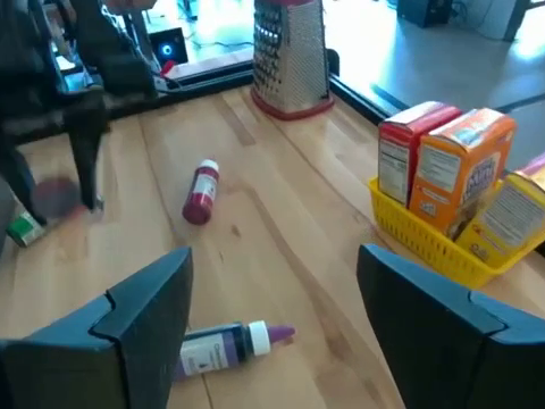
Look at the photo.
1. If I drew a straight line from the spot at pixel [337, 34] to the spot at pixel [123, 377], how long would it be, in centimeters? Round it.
About 352 cm, straight-line.
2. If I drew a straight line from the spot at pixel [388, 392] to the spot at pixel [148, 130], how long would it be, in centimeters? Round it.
About 53 cm, straight-line.
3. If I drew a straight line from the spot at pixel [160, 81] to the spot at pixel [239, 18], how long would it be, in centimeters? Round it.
About 320 cm, straight-line.
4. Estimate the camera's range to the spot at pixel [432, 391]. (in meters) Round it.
0.08 m from the camera.
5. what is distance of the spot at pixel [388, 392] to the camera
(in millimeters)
The camera is 304 mm from the spot at pixel [388, 392].
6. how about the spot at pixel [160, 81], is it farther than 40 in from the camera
no
